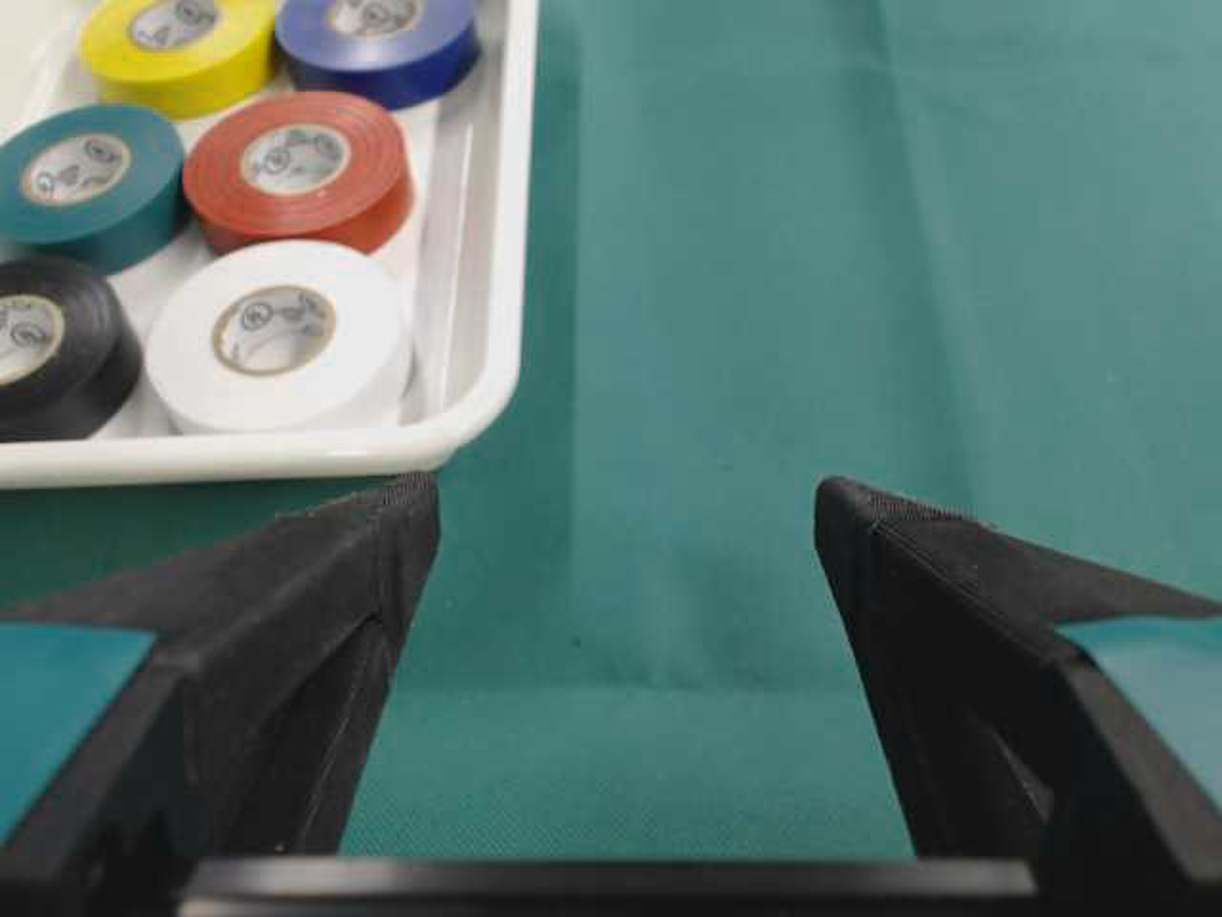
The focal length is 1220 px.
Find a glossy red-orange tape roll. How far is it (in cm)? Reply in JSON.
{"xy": [312, 163], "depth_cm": 41.7}
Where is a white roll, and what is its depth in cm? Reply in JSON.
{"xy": [287, 335], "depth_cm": 38.5}
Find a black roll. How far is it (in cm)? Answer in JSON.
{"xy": [73, 386], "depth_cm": 35.5}
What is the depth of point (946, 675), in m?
0.117
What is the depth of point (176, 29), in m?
0.462
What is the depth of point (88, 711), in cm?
9.1
